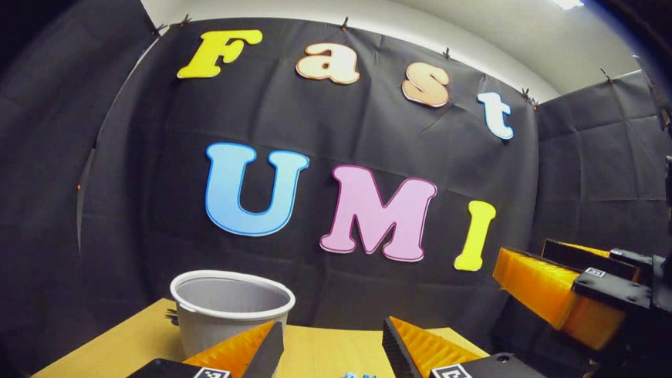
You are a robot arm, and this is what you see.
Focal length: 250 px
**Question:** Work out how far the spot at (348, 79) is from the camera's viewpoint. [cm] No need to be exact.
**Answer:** Roughly 77 cm.

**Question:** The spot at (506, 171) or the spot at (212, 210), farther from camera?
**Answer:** The more distant is the spot at (506, 171).

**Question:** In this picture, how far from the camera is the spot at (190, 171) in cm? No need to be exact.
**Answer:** Somewhere near 64 cm.

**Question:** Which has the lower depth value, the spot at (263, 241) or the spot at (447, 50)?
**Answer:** Should be the spot at (263, 241).

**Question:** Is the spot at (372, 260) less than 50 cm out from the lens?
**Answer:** Nope.

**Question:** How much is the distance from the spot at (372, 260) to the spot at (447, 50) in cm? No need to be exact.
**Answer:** My estimate is 111 cm.

